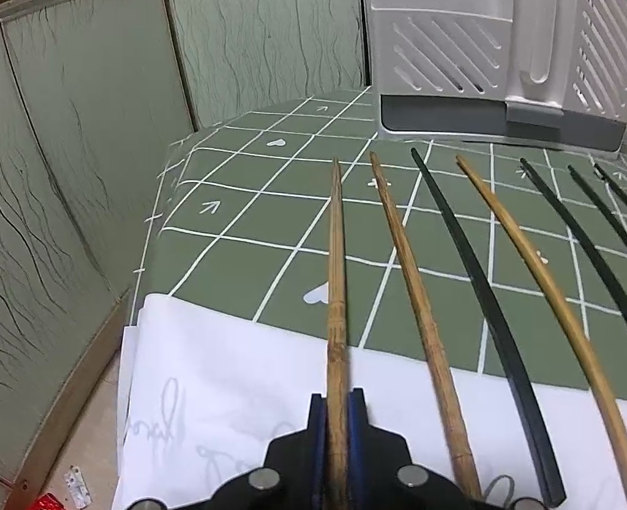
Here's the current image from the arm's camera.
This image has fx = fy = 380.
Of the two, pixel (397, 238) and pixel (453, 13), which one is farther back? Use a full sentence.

Measured from the camera, the farther of pixel (397, 238) and pixel (453, 13) is pixel (453, 13).

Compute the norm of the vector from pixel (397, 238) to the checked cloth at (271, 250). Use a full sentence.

The distance from pixel (397, 238) to the checked cloth at (271, 250) is 0.064 m.

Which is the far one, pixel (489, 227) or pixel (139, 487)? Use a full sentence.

In terms of distance to the camera, between pixel (489, 227) and pixel (139, 487) the larger belongs to pixel (489, 227).

